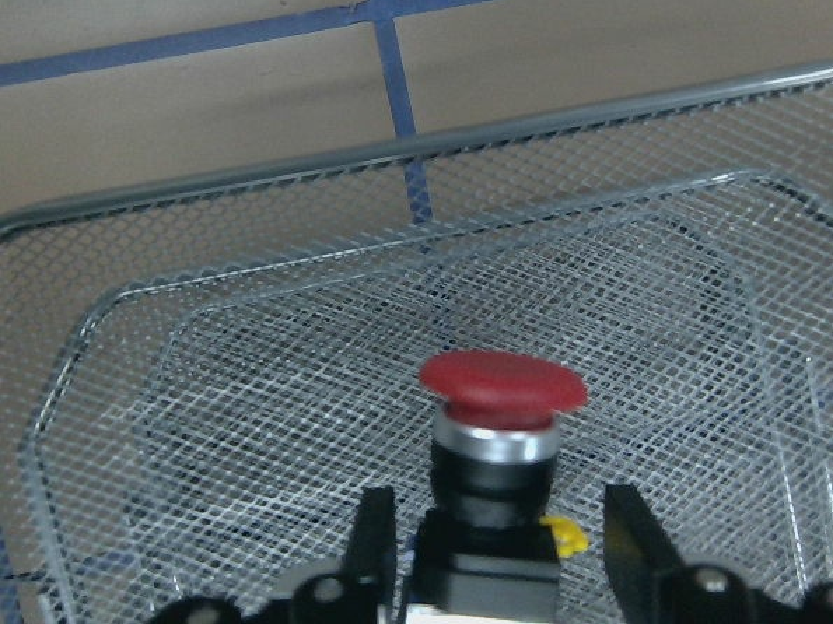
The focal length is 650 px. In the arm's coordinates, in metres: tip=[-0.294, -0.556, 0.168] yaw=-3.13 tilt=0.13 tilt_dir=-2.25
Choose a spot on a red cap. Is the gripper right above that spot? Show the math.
Red cap: at (496, 389)
Going straight down, the gripper lands at: (498, 522)
Offset right in the image ≈ 0.000 m
Offset up in the image ≈ 0.032 m
Image right, in the arm's axes = (cos(yaw), sin(yaw)) = (cos(-3.13), sin(-3.13)) = (-1.000, -0.012)
Image up, in the arm's axes = (-sin(yaw), cos(yaw)) = (0.012, -1.000)
Move = offset right × image right + offset up × image up = 0.000 × (-1.000, -0.012) + 0.032 × (0.012, -1.000) = (0.000, -0.032) m
New position = tip + move = (-0.294, -0.556) + (0.000, -0.032) = (-0.294, -0.588) m
Distance to move = √(0.000² + (-0.032)²) = 0.032 m
Lined up (within 0.02 m)? 0.032 ≥ 0.02, so no
